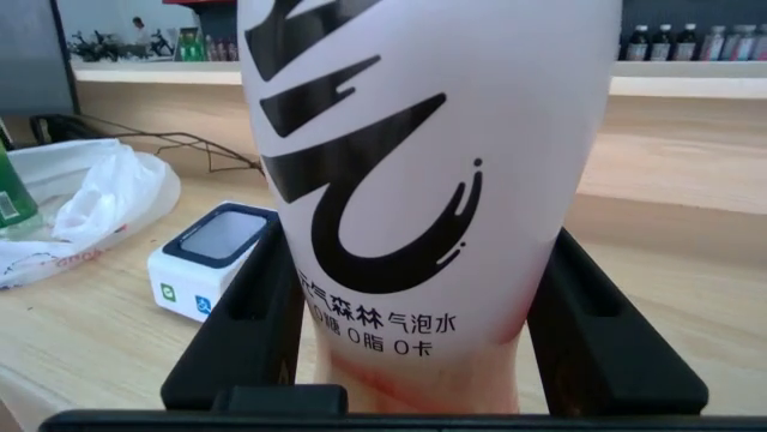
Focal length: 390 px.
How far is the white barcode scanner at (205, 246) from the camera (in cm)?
36.6
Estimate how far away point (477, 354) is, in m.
0.086
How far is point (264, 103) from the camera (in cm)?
6.9
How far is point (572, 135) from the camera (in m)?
0.066
